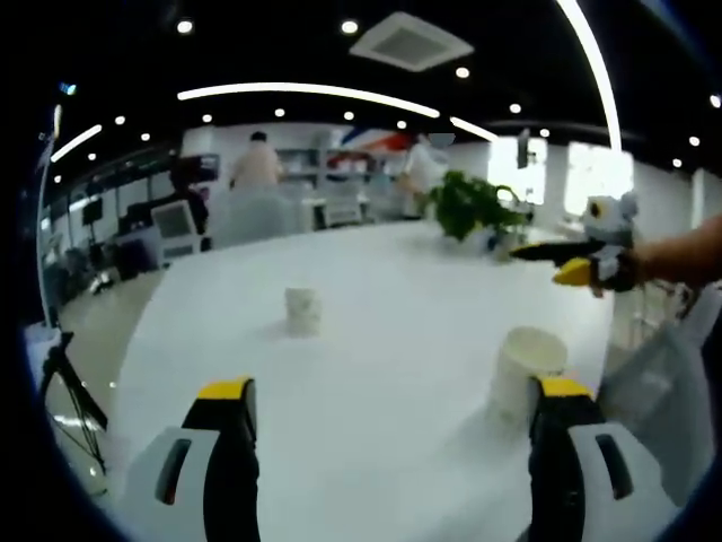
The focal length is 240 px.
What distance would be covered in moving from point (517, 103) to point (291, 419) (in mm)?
5473

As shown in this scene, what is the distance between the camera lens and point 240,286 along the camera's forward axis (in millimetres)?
542

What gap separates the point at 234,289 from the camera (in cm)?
52.1

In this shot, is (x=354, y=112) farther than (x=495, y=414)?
Yes

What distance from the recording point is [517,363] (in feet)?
0.603

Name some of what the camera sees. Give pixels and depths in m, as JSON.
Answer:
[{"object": "smooth white table", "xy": [372, 339], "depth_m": 0.384}]

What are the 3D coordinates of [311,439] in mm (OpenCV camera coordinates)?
(-78, 171, 205)

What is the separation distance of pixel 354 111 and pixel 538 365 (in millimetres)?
6179

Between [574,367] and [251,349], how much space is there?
1.752 feet

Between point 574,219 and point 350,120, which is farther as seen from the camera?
point 350,120

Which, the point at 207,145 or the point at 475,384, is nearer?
the point at 475,384

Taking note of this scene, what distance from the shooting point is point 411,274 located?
65.3cm

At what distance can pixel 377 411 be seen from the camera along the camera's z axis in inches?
9.84

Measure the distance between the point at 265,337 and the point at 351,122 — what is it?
5903 millimetres

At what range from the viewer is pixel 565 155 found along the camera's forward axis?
3.696 metres

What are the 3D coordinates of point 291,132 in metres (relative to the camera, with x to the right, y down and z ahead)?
(-2.004, -3.104, 4.180)

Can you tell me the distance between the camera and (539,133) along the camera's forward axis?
3.905 metres

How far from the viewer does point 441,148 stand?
5.051 ft
